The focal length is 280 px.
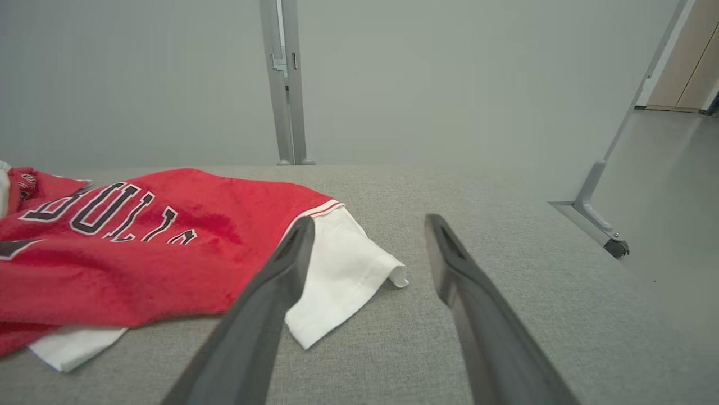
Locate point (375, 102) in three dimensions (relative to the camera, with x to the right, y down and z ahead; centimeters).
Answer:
(4.4, -25.8, 72.0)

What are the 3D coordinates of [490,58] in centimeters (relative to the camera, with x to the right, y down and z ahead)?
(33.2, -36.0, 68.9)

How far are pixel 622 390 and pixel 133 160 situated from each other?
976mm

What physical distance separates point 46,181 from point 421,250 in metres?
0.461

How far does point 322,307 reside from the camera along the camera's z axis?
0.210 meters

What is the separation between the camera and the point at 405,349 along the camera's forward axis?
0.194 metres

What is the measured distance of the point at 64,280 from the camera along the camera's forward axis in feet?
0.615

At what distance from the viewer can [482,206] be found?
363 mm

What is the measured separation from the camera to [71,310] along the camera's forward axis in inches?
7.07

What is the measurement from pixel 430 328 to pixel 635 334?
0.562 ft

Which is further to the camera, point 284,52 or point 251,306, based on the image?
point 284,52

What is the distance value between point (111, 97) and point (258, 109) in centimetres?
34.0

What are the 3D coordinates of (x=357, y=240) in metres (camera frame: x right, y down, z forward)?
(-0.001, 0.035, 0.245)

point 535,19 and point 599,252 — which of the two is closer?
point 599,252

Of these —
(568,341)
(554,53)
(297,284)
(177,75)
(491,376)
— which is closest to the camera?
(491,376)

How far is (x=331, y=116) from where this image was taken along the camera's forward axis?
729 millimetres

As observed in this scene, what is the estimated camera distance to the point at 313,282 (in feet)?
0.749

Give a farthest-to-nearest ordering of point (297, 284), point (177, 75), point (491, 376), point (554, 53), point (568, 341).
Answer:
point (554, 53) > point (177, 75) > point (568, 341) > point (297, 284) > point (491, 376)

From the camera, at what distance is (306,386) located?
0.172 meters

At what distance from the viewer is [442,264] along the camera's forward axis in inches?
3.35

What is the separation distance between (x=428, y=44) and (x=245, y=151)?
537 millimetres

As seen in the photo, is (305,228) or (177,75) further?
(177,75)

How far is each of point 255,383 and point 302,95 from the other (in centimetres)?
71.7
